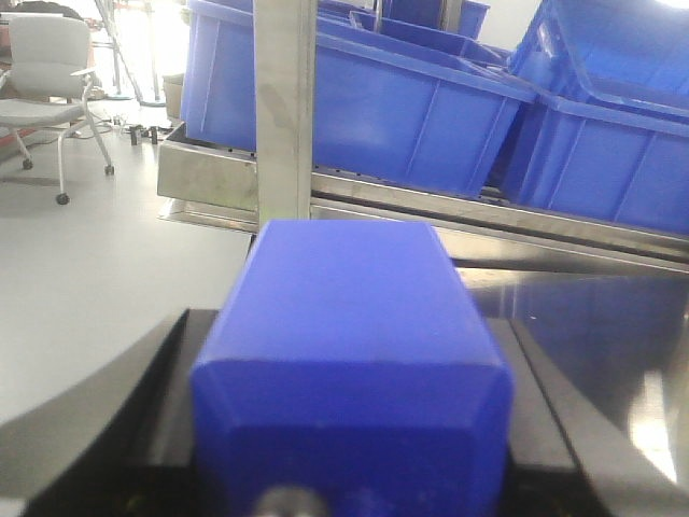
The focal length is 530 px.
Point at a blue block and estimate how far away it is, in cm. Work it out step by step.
Pixel: (350, 357)
Opposite edges: (192, 368), (508, 368)
Size in the image = 508 − 192 = 316 px
Real size ≈ 4.2 cm
Distance from the camera = focal length × real size ÷ size in the image = 530 × 4.2 ÷ 316 = 7.0 cm
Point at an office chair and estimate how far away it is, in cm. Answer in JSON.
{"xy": [43, 65], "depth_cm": 268.6}
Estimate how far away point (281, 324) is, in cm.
8.0
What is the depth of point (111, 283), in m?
1.914
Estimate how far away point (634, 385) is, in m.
0.488
